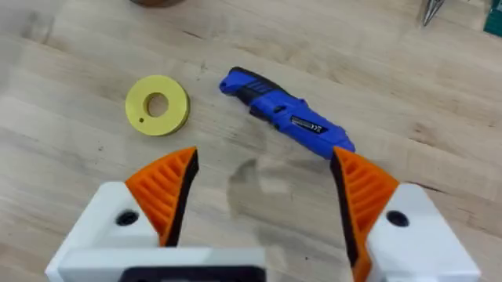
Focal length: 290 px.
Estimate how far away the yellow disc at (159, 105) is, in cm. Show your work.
Real span ≈ 9.2 cm
Edge pixels: (125, 105), (189, 105)
Apparent span = 189 − 125 = 64 px
Depth = focal length × real span ÷ apparent span = 290 × 9.2 ÷ 64 = 41.7 cm
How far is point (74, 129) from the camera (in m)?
0.429
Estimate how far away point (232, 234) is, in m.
0.410
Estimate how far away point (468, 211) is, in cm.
41.5
